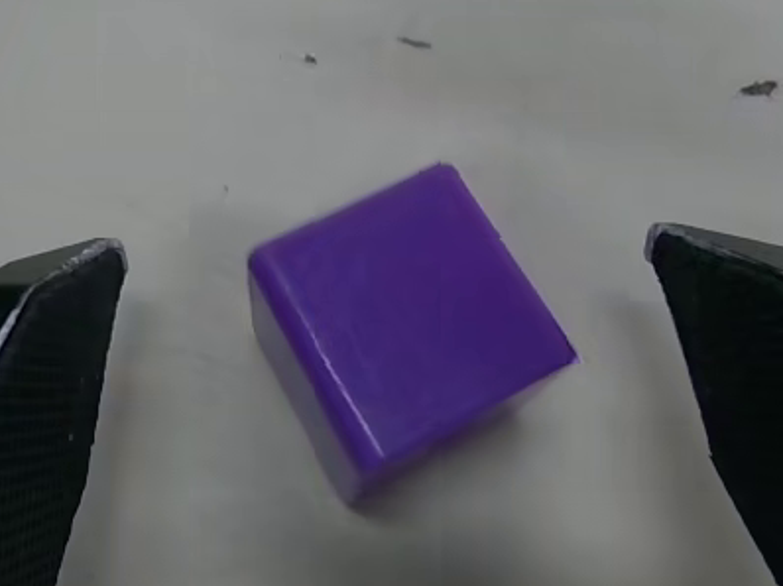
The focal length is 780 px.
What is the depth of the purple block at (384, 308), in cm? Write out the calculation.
Physical size: about 2.8 cm
Edges: (326, 217), (462, 431)
Size in the image = sqrt((462 - 326)^2 + (431 - 217)^2) = 254 px
Depth = focal length * physical size / size in the image = 780 * 2.8 / 254 = 8.6 cm
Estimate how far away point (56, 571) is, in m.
0.08
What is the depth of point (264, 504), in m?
0.10
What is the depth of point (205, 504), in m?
0.10
